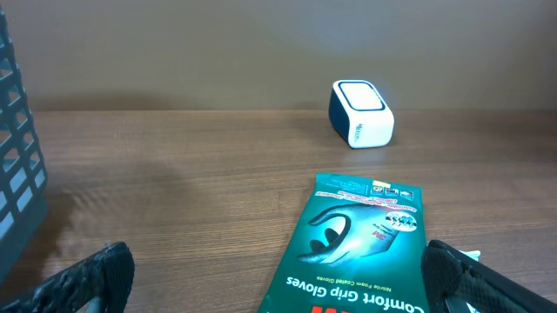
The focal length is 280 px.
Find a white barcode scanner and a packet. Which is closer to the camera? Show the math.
White barcode scanner: pixel (360, 114), depth ≈ 47.9 cm
Packet: pixel (349, 272), depth ≈ 25.6 cm
Depths: 25.6 < 47.9
Answer: packet
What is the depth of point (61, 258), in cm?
27.1
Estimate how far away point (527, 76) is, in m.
0.694
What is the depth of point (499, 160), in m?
0.506
